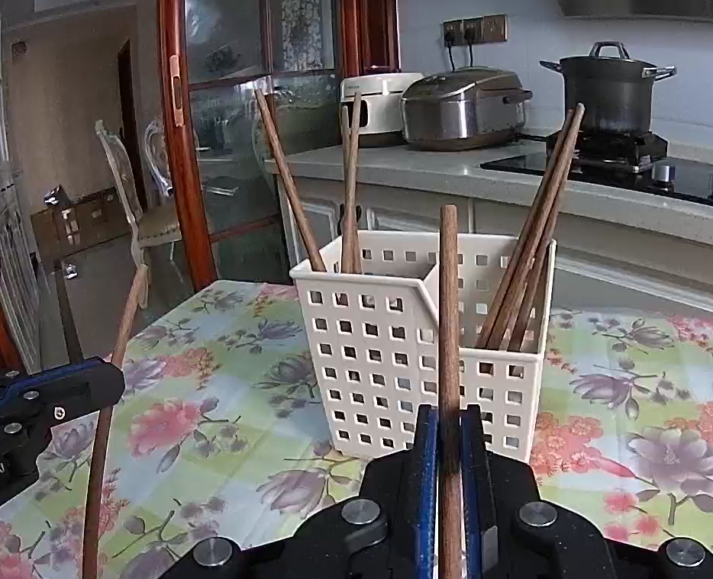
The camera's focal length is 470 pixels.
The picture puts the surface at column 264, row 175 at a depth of 64 inches.
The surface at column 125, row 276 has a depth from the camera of 131 inches.
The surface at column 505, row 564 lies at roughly 3 inches from the camera.
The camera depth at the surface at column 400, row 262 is 13 inches.
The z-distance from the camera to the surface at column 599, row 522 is 9 inches.
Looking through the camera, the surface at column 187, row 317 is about 24 inches away.
